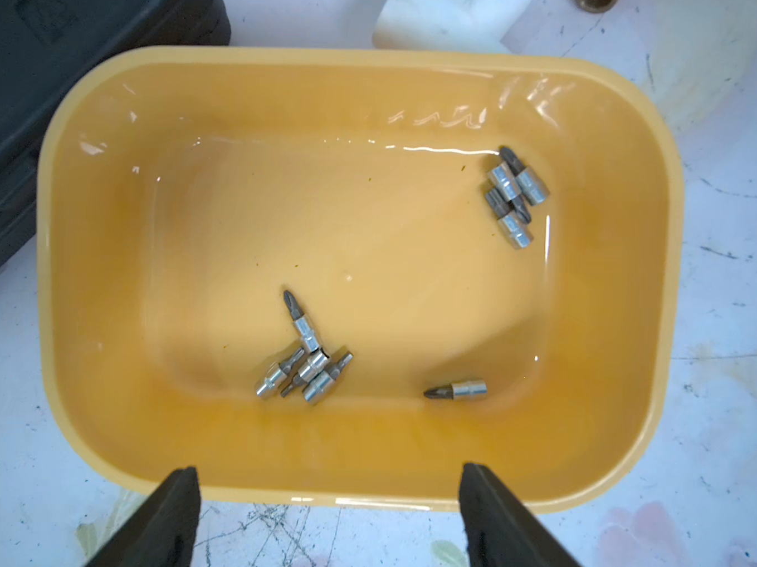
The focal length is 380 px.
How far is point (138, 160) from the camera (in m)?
0.184
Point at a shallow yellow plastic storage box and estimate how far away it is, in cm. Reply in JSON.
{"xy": [242, 173], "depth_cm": 20.3}
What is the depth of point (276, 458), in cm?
17.0
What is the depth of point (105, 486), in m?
0.221
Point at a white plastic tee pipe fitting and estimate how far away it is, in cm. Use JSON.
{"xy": [460, 15], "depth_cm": 16.4}
